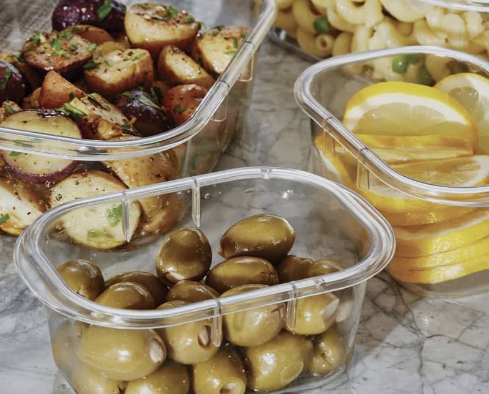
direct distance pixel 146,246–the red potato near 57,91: 9.2 cm
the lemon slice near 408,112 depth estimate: 53.1 cm
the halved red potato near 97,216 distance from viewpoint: 46.2 cm
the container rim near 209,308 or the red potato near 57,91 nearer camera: the container rim
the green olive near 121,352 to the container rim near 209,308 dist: 3.5 cm
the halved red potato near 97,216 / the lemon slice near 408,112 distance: 15.8 cm
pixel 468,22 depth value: 59.1 cm
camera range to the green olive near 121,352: 41.0 cm
